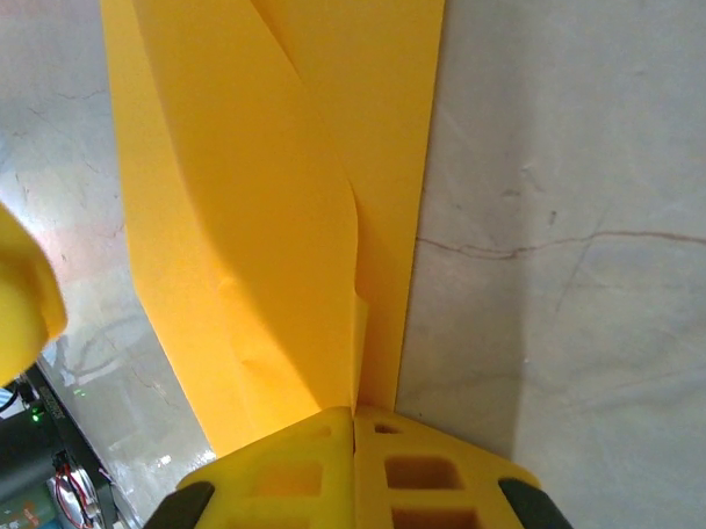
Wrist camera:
<question>Which lies at the greater depth: the spot at (124, 520) or the spot at (185, 319)?</question>
<answer>The spot at (124, 520).</answer>
<question>What depth would a depth sensor at the camera report for the spot at (249, 359)? A rough figure will do.</question>
<answer>11cm.</answer>
<question>how about the spot at (278, 146), is it farther than 17cm from the camera
True or false?</question>
<answer>False.</answer>
